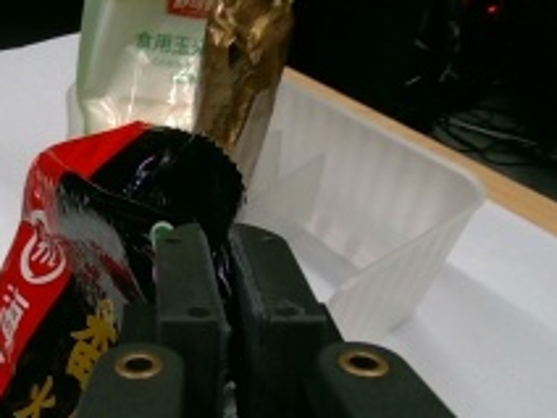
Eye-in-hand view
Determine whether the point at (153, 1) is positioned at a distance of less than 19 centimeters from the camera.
no
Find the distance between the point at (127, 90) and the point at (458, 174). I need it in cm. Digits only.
20.2
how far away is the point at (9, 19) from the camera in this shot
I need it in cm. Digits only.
115.2
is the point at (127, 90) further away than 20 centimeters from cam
yes
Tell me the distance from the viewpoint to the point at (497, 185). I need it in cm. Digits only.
53.3
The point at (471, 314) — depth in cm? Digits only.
37.2
